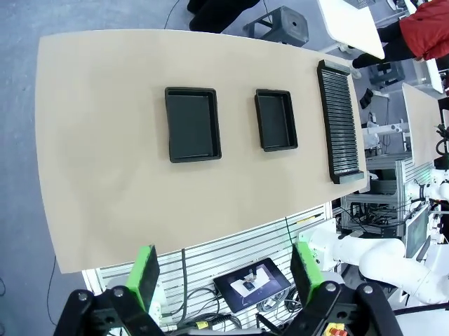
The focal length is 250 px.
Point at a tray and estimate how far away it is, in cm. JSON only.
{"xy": [193, 133], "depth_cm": 65.4}
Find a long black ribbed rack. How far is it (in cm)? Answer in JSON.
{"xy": [332, 73], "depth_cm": 90.5}
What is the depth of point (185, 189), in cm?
64.2
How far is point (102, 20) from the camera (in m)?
1.271
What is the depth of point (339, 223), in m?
2.130
